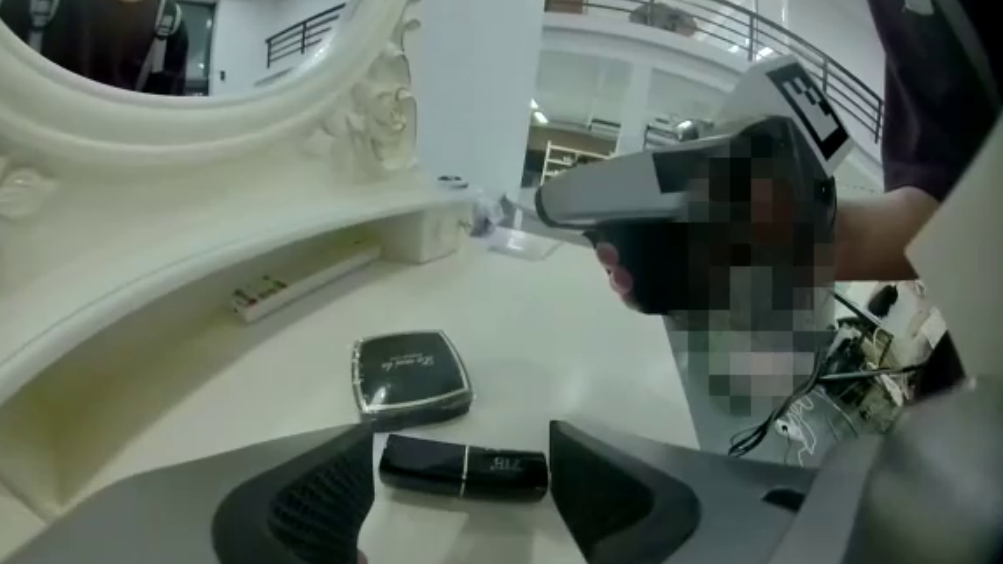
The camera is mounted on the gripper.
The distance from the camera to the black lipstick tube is 10.4 cm.
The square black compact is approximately 6.6 cm in width.
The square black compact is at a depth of 14.7 cm.
